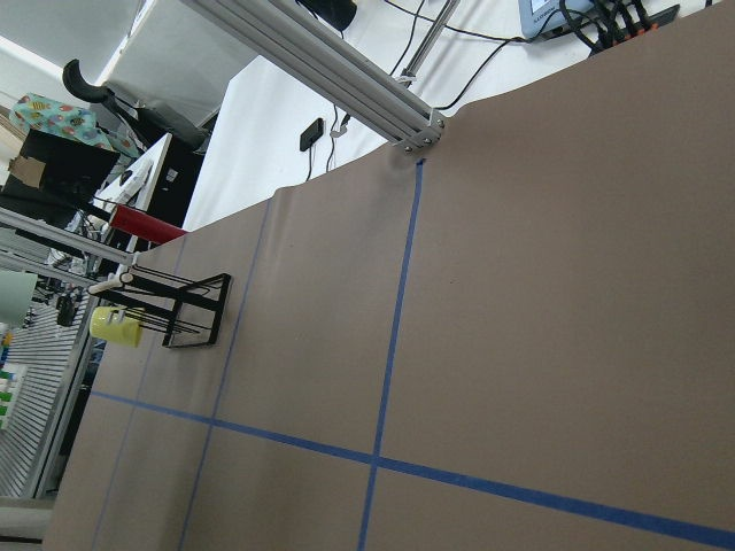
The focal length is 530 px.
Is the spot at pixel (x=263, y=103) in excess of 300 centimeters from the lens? no
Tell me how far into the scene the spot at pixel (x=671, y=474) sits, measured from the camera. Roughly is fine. approximately 34 centimeters
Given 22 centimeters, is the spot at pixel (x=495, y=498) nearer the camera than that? no
